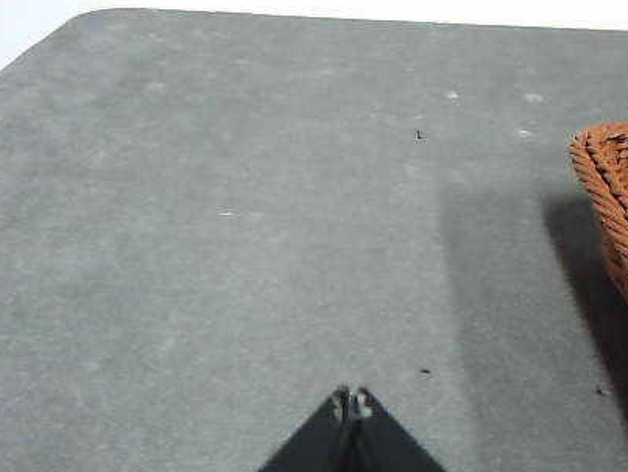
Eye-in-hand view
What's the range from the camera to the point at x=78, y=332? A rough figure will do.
I'd say 32cm.

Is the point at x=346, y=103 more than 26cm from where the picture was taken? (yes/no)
Yes.

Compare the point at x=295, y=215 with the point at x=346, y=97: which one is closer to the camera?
The point at x=295, y=215 is closest.

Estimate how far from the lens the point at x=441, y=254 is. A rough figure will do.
Estimated at 37cm.

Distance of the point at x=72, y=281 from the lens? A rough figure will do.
The camera is 35cm from the point at x=72, y=281.

